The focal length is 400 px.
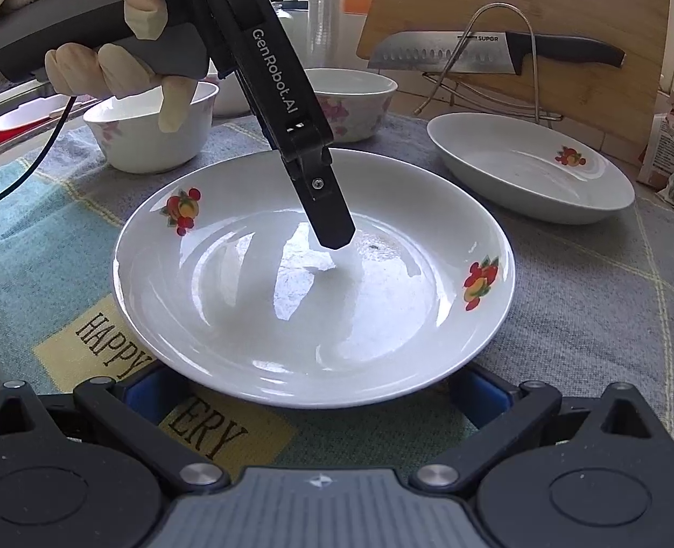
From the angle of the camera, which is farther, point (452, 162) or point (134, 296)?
point (452, 162)

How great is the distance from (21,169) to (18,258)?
17.7cm

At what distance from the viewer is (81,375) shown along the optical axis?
5.54 inches

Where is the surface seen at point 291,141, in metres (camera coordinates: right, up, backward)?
(-0.016, 0.046, -0.134)

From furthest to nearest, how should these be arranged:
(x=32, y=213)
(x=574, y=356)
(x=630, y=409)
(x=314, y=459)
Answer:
(x=32, y=213)
(x=574, y=356)
(x=314, y=459)
(x=630, y=409)

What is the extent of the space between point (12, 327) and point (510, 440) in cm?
21.7

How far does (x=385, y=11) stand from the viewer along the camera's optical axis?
0.414 m

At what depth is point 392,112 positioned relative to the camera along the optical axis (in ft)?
1.388

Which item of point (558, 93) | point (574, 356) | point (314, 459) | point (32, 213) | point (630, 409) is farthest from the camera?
point (558, 93)

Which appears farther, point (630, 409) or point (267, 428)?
point (267, 428)

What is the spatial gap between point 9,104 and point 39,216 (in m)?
0.899

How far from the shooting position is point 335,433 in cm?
13.4

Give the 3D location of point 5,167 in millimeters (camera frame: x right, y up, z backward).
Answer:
(-338, 107, -292)

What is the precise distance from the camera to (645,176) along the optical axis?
0.350m

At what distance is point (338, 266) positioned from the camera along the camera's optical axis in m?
0.183

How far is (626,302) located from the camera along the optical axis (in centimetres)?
19.8

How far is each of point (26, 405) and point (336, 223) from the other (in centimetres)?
13.9

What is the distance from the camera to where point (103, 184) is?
265 millimetres

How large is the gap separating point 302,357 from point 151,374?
0.058m

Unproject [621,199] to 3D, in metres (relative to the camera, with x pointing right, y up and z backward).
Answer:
(0.221, 0.055, -0.248)

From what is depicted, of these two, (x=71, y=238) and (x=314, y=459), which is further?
(x=71, y=238)

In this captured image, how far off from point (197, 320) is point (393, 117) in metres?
0.339

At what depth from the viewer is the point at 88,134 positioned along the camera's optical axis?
347mm
